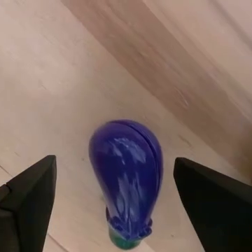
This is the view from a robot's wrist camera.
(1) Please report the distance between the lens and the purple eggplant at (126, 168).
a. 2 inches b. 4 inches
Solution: b
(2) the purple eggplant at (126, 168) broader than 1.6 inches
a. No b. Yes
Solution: a
